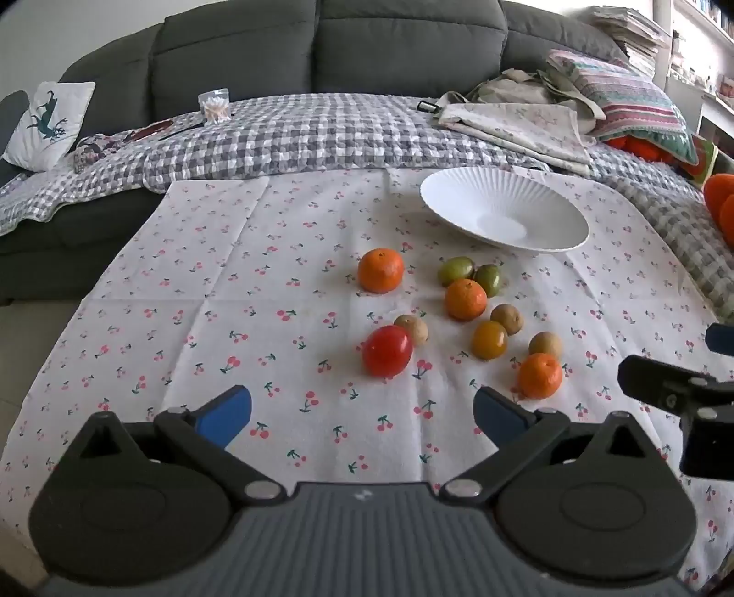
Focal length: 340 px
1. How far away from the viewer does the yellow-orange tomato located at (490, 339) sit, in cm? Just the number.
25
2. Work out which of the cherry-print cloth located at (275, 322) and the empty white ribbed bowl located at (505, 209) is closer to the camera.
cherry-print cloth
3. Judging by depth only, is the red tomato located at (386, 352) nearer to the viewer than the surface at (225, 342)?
yes
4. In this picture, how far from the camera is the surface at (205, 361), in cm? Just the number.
26
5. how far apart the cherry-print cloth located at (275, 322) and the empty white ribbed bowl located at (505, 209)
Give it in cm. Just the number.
33
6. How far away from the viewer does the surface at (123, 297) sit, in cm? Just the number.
32
